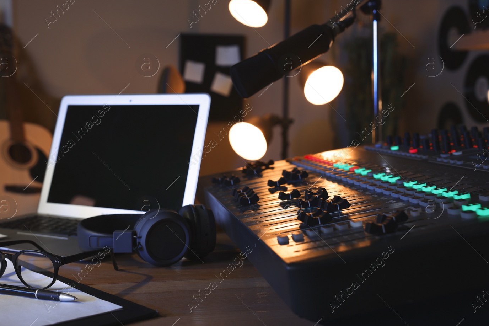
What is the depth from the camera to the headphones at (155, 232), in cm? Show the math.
Opposite edges: (79, 247), (216, 231)
Physical size parallel to the image plane ≈ 19.6 cm
Apparent size = √((216 − 79)² + (247 − 231)²) = 138 px
Focal length ≈ 410 px
Depth = focal length × physical size / apparent size = 410 × 19.6 / 138 = 58.2 cm
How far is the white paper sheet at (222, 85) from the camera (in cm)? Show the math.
Opposite edges: (226, 74), (218, 94)
Physical size parallel to the image plane ≈ 14.2 cm
Apparent size = √((226 − 218)² + (94 − 74)²) = 22 px
Depth = focal length × physical size / apparent size = 410 × 14.2 / 22 = 264.6 cm
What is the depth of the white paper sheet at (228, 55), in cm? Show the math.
Opposite edges: (215, 55), (240, 55)
Physical size parallel to the image plane ≈ 16.6 cm
Apparent size = 240 − 215 = 25 px
Depth = focal length × physical size / apparent size = 410 × 16.6 / 25 = 272.2 cm
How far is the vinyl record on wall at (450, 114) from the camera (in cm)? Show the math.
Opposite edges: (448, 101), (448, 129)
Physical size parallel to the image plane ≈ 17.7 cm
Apparent size = 129 − 101 = 28 px
Depth = focal length × physical size / apparent size = 410 × 17.7 / 28 = 259.2 cm
